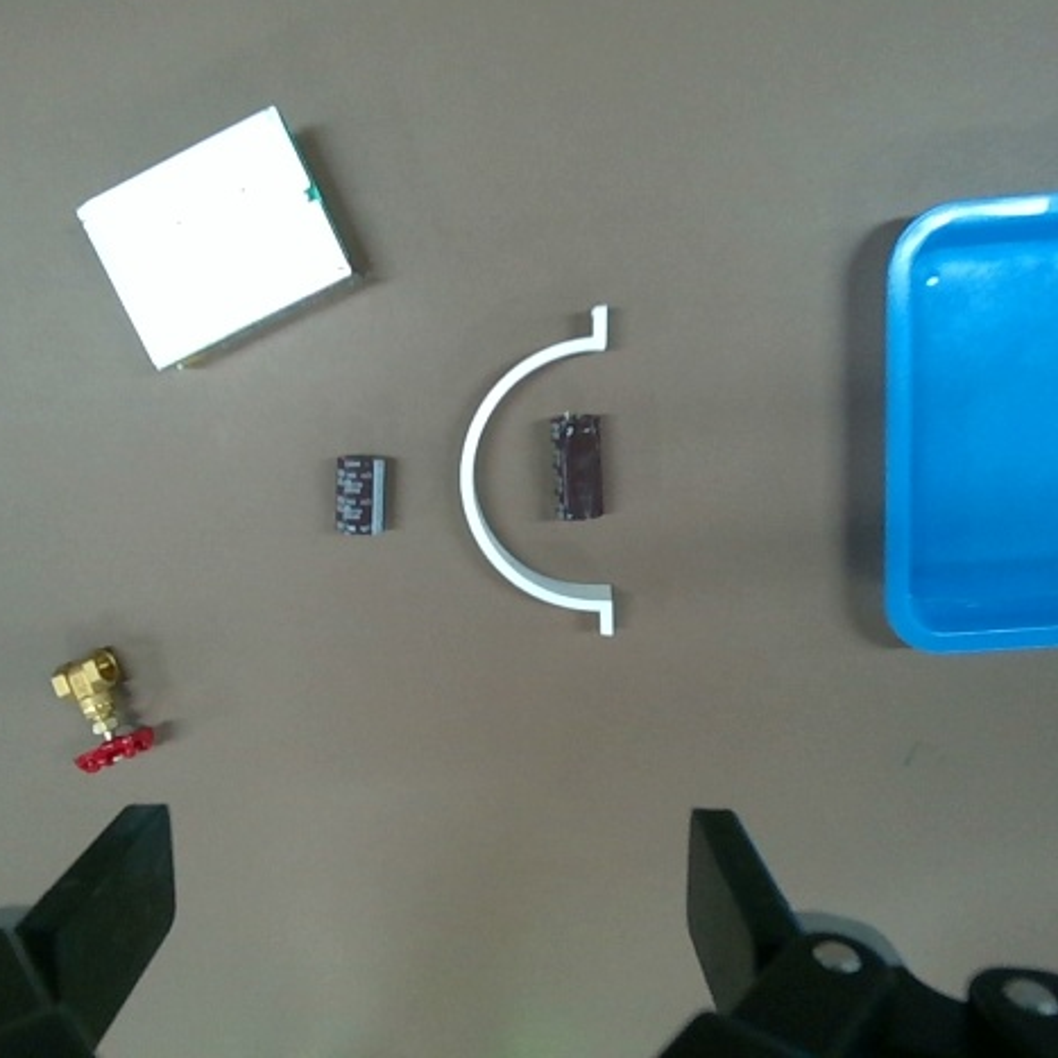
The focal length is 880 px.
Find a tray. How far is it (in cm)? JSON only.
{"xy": [1045, 316], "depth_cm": 51.9}
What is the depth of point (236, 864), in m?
0.619
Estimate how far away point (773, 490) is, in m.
0.549
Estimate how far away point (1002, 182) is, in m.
0.506
